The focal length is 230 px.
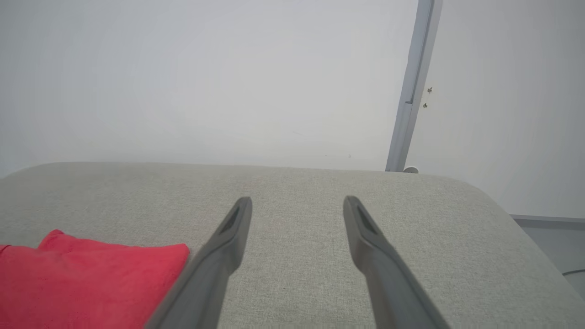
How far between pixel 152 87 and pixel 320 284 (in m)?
0.641

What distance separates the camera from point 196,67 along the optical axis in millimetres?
572

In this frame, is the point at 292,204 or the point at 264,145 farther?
the point at 264,145

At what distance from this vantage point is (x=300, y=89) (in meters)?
0.582

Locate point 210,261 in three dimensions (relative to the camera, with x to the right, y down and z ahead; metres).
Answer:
(-0.026, 0.032, 0.073)

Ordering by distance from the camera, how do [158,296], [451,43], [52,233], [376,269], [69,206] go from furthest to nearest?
1. [451,43]
2. [69,206]
3. [52,233]
4. [158,296]
5. [376,269]

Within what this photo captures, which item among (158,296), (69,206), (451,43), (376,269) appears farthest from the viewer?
(451,43)

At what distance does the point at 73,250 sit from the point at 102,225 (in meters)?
0.070

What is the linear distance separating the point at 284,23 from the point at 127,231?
1.668 feet

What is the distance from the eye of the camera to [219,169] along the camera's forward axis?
0.479 meters

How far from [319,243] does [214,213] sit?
0.166m

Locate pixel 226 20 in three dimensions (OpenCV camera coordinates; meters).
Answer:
(-0.149, -0.330, 0.513)

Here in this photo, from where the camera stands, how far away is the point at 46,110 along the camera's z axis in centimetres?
65.7

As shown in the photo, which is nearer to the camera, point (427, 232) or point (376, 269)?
point (376, 269)

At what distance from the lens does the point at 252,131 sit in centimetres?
64.5

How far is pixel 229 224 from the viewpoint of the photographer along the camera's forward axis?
0.088 m

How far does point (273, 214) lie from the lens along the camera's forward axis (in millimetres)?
342

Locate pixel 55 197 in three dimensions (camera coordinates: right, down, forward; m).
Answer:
(-0.445, 0.065, 0.408)

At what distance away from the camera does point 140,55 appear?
565 mm

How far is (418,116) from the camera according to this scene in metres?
0.590

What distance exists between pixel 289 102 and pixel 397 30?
0.976 feet

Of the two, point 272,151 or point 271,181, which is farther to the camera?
point 272,151

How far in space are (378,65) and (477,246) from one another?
0.427 metres
